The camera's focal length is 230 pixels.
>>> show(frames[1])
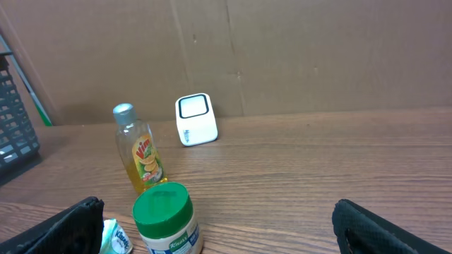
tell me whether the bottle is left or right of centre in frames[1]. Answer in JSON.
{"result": "left"}
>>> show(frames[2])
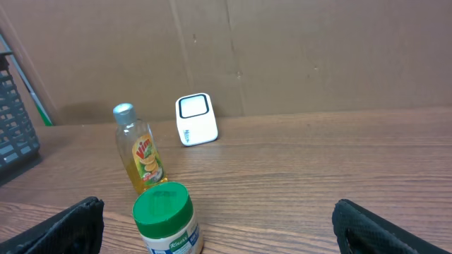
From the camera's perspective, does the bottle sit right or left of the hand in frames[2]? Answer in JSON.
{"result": "left"}
